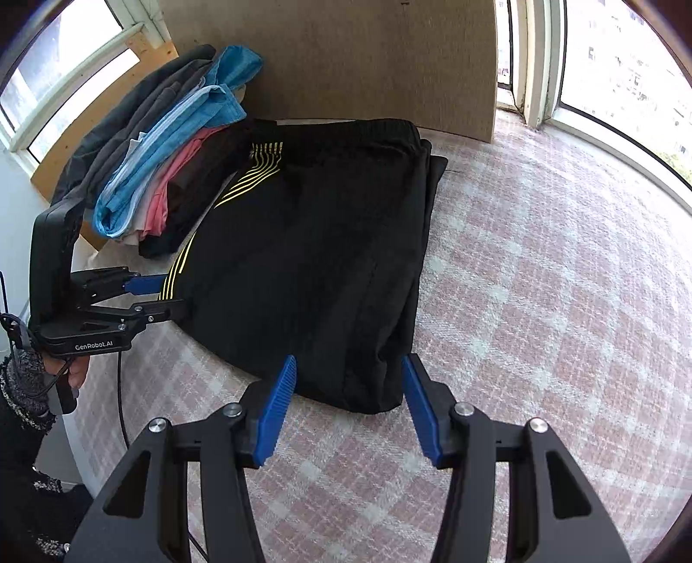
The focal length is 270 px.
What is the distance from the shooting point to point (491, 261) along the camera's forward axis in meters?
0.171

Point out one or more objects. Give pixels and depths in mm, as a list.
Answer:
- checked bench [541,277]: 154 mm

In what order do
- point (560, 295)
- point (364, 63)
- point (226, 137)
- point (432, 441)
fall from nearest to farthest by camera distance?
point (432, 441) → point (560, 295) → point (364, 63) → point (226, 137)

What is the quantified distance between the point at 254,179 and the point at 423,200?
183 mm

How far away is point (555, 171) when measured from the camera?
19.1 centimetres

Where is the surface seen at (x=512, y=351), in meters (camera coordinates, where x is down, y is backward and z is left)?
(0.039, -0.141, -0.103)

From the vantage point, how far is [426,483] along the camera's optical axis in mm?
119

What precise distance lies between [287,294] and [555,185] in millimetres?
262

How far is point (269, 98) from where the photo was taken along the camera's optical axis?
33.8 centimetres

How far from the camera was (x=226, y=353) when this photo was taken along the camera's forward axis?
18.3cm

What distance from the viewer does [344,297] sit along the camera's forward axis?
0.541 ft

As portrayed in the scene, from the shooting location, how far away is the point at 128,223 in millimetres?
211

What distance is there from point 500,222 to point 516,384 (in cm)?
12.4

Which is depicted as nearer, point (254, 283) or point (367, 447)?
point (367, 447)

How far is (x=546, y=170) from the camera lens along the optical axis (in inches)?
7.64

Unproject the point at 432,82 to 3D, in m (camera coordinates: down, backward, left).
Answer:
(-0.217, -0.210, -0.090)

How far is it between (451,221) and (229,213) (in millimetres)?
204

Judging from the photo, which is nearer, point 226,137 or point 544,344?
point 544,344
